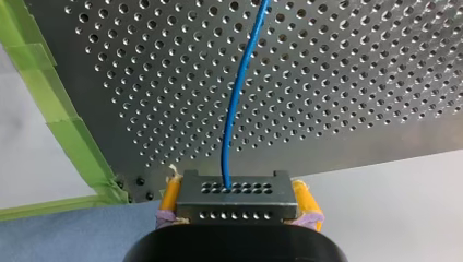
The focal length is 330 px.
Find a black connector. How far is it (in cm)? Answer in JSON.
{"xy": [236, 203], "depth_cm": 11.0}
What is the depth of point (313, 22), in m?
0.319
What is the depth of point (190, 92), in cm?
36.2
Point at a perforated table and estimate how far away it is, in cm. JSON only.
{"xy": [339, 82], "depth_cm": 35.8}
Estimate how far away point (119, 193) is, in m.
0.459
